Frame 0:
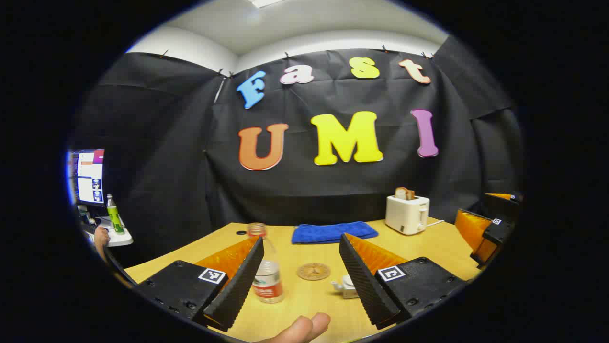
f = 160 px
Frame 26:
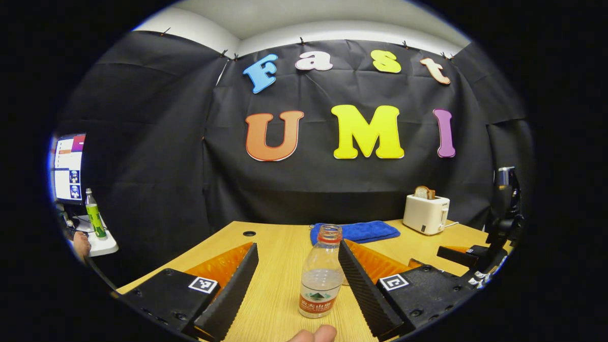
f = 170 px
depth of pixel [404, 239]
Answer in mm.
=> around 455 mm
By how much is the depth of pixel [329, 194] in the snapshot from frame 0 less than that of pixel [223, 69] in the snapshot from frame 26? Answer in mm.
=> 109 mm
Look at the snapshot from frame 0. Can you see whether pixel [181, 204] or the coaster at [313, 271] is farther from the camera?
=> pixel [181, 204]
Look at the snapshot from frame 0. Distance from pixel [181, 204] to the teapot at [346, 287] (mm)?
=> around 873 mm
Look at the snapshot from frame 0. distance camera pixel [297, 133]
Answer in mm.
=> around 756 mm
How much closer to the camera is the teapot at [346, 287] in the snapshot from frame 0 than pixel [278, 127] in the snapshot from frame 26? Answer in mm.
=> 520 mm
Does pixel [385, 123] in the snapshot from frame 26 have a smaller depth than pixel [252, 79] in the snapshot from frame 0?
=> yes
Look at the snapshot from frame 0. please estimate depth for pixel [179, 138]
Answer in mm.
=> around 639 mm
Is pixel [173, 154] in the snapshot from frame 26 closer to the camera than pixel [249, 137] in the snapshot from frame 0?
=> yes
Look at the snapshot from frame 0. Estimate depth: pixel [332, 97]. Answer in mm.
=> around 734 mm
